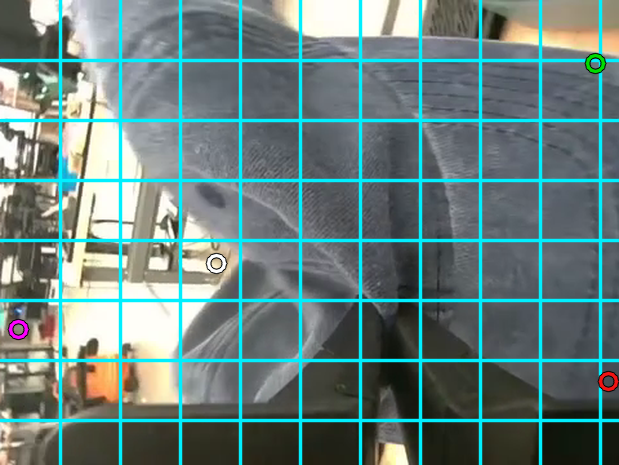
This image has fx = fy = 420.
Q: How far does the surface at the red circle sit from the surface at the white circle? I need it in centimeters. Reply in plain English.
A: My estimate is 298cm.
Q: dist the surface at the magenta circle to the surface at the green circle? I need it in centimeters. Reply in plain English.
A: Just about 543cm.
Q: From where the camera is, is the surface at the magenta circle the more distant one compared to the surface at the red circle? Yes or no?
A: yes
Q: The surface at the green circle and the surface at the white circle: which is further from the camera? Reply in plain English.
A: The surface at the white circle, I'd say.
